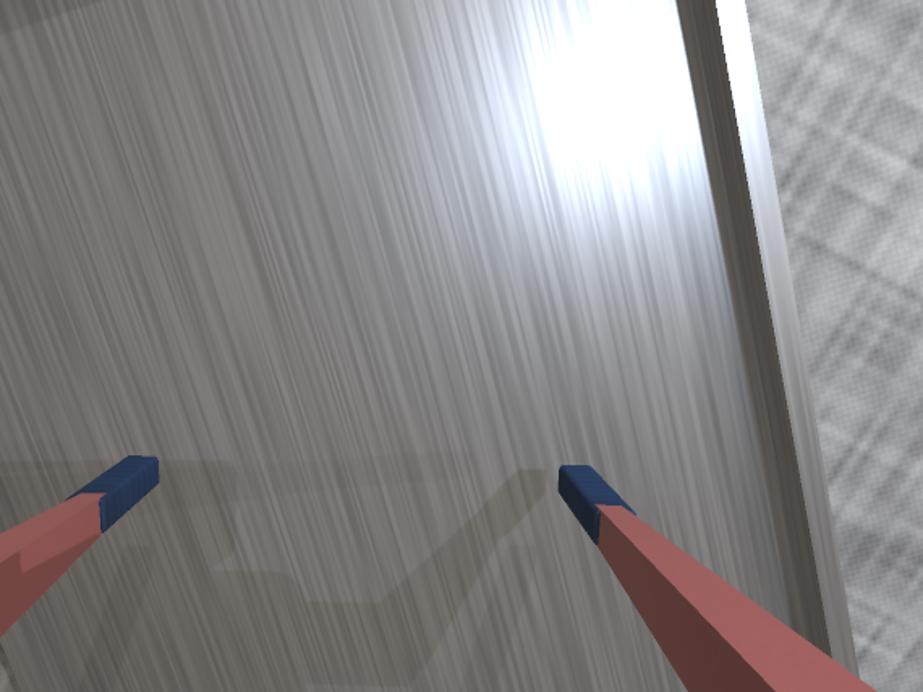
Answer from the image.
The forward offset of the tray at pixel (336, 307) from the gripper's fingertips along the approach axis is 0.02 m.
The forward offset of the spot at pixel (340, 425) from the gripper's fingertips along the approach axis is 0.02 m.
The hand-frame displacement from the fingertips to the spot at pixel (233, 289) is 0.04 m to the left, 0.05 m up and 0.02 m forward.
Along the camera's viewing axis, the spot at pixel (646, 321) is 0.14 m out.
In the plane perpendicular to the gripper's axis, the tool must move to align with the tray by 0.01 m to the left and 0.04 m up.
